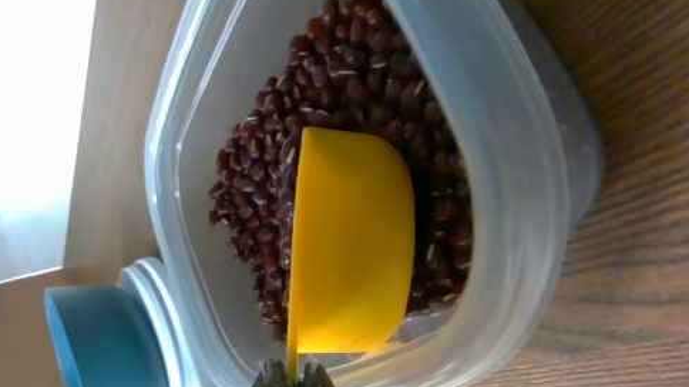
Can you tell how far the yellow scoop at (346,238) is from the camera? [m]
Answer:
The depth is 0.103 meters.
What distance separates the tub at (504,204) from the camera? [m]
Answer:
It's roughly 0.073 meters from the lens.
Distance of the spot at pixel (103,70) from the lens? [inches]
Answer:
Approximately 19.2 inches.
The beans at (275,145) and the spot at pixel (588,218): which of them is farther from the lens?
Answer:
The beans at (275,145) is deeper.
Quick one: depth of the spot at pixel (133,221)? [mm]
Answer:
I'd say 501 millimeters.
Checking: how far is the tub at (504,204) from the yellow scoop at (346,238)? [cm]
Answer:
Approximately 4.0 centimeters.
